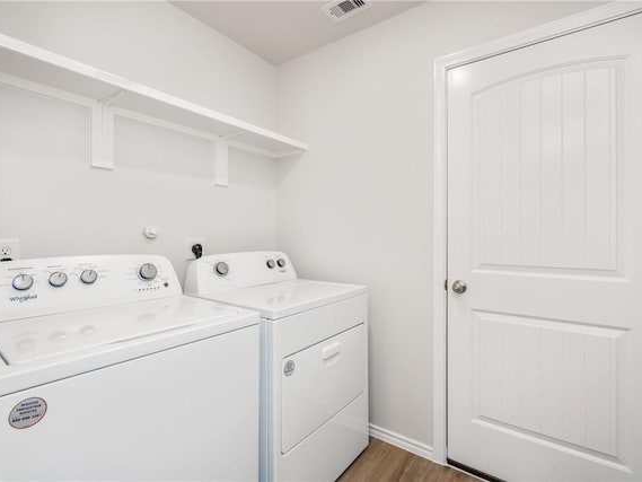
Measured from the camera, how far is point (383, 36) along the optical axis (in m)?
1.89

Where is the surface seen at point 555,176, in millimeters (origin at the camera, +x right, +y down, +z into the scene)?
(983, -270, 1414)

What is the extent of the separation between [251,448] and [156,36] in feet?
6.37

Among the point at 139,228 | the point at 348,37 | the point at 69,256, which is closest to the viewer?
the point at 69,256

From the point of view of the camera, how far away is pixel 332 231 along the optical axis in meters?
2.10

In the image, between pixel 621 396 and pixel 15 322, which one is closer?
pixel 15 322

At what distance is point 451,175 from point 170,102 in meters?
1.36

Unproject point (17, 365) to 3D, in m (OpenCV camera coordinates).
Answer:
(-0.65, 0.27, 0.72)

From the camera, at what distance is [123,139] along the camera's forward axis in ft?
5.19

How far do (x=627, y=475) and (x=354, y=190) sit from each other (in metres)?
1.70

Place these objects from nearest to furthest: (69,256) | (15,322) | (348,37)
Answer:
(15,322), (69,256), (348,37)

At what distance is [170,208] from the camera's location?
177 cm

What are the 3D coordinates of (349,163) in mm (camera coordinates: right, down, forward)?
(169, -469, 2023)

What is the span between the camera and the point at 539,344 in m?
1.46

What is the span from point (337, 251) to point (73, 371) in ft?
4.91

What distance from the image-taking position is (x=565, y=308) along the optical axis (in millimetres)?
1400

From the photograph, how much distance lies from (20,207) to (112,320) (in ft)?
2.17

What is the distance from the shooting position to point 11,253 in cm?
127

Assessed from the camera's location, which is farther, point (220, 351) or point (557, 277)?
point (557, 277)

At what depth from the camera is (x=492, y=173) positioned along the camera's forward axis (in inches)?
61.5

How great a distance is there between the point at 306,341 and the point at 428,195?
0.96 metres

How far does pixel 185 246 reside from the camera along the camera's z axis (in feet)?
5.99
